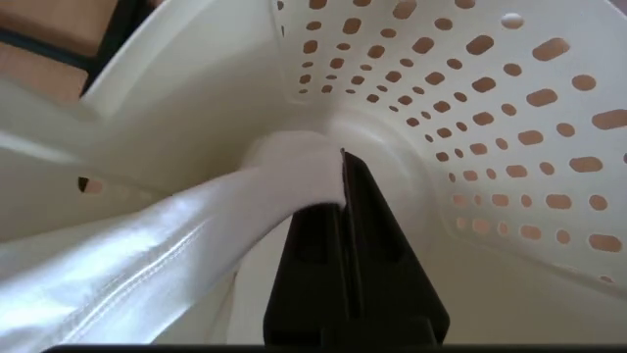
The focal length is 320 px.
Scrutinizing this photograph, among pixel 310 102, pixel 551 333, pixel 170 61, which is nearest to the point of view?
pixel 170 61

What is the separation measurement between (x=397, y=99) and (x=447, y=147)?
3.53 inches

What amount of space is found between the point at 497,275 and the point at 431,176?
155 millimetres

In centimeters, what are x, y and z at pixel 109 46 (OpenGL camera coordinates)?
(-28.1, 18.0, -43.5)

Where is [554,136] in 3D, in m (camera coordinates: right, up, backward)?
(0.225, 0.037, -0.293)

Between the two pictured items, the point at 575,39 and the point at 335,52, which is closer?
the point at 575,39

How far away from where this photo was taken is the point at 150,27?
0.187 meters

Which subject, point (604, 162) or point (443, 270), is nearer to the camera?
point (604, 162)

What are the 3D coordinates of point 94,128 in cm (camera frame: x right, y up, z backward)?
(-13.1, 2.9, -19.0)

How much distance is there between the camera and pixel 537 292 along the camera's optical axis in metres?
0.295

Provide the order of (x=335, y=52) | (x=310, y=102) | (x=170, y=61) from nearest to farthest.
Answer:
(x=170, y=61) < (x=335, y=52) < (x=310, y=102)

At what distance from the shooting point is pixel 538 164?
1.038 ft

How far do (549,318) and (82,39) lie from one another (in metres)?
0.645

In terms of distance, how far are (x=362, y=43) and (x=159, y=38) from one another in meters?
0.208

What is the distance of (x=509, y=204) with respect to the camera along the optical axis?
35.1 centimetres

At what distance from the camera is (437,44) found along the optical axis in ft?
1.003

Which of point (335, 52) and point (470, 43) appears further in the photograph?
point (335, 52)

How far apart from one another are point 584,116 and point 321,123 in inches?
11.30

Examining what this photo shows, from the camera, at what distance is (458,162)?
0.406 m

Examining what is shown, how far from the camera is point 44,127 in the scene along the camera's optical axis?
0.507 feet

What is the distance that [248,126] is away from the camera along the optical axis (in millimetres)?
400

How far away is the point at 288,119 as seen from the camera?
44.0cm

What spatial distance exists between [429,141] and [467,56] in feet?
0.468
